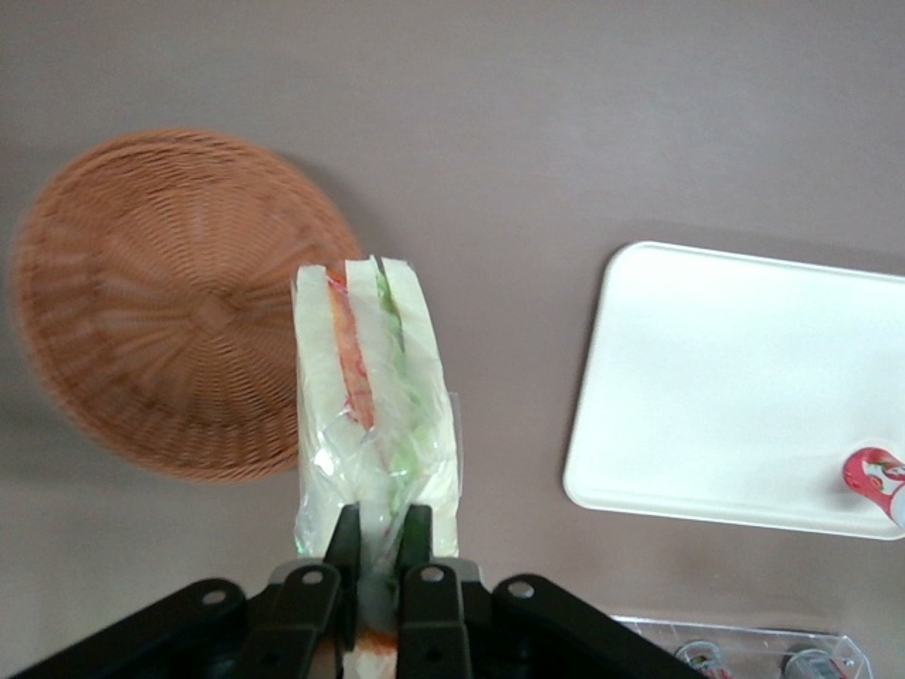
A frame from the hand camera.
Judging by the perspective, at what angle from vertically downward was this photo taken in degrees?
~15 deg.
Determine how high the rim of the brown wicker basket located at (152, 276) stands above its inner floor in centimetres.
~4 centimeters.
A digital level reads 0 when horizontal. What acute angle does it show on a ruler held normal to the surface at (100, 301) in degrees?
~80 deg.
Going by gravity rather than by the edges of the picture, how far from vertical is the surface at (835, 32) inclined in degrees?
~90 deg.
